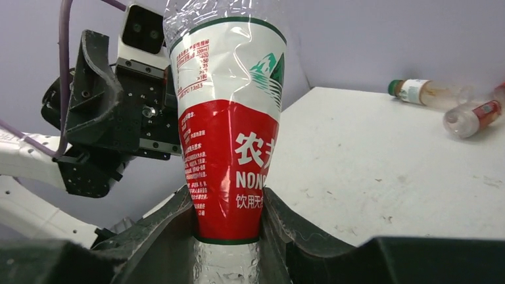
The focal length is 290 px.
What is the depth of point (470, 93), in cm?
56.9
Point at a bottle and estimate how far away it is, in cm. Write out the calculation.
Location: (434, 94)
Edges: (428, 106), (432, 81)
Apparent size = sqrt((432 - 428)^2 + (106 - 81)^2) = 25 px
True size: about 5.5 cm
Depth = focal length * true size / apparent size = 290 * 5.5 / 25 = 63.8 cm
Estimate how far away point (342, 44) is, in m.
0.786
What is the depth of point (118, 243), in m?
0.074
